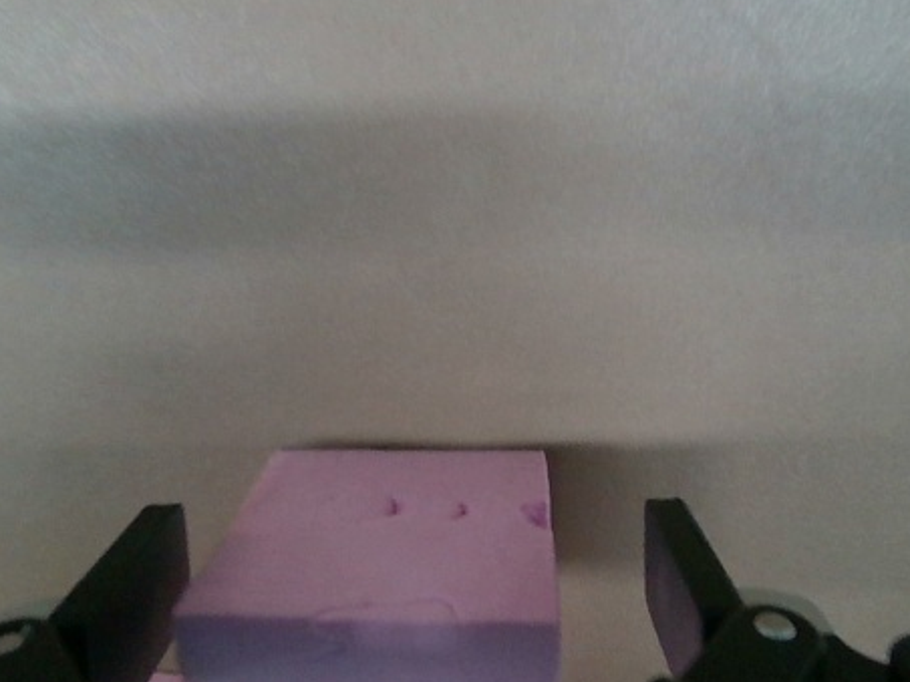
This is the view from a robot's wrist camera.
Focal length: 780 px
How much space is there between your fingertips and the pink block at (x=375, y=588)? The fingertips are 4 cm from the pink block at (x=375, y=588).
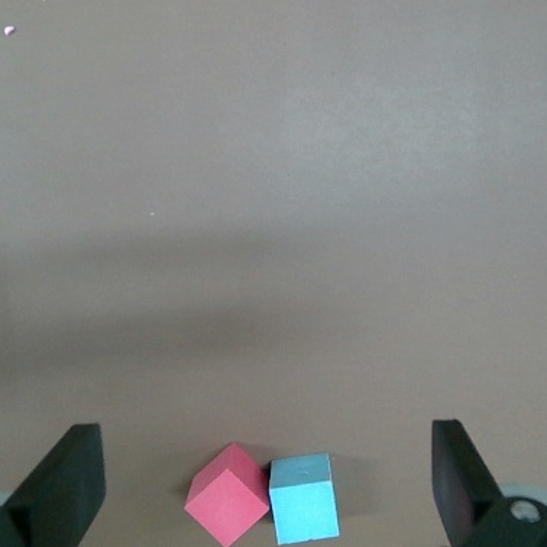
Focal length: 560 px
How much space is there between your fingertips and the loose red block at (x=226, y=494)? The fingertips are 43 cm from the loose red block at (x=226, y=494).
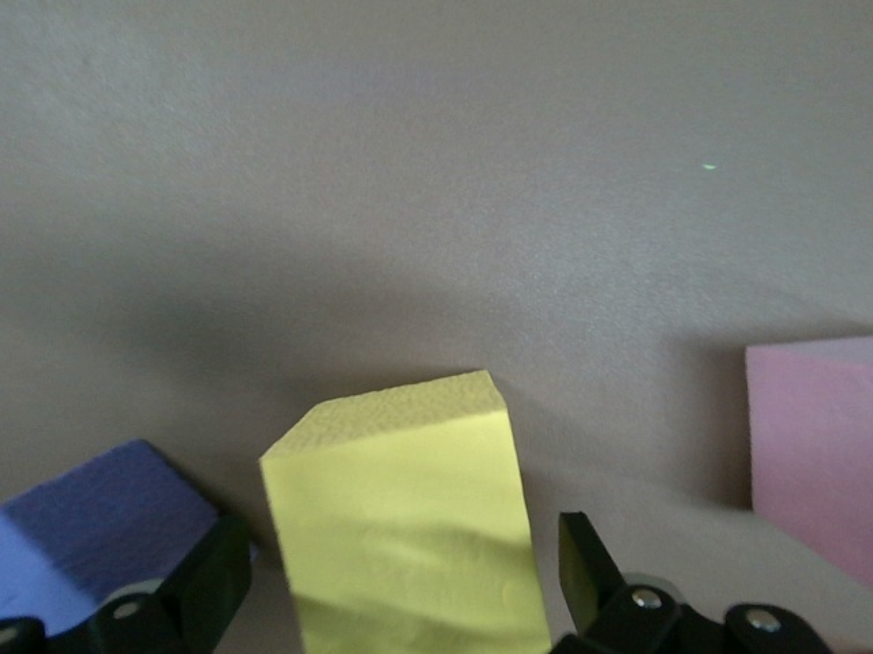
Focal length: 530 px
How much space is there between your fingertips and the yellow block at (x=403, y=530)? The fingertips are 5 cm from the yellow block at (x=403, y=530).
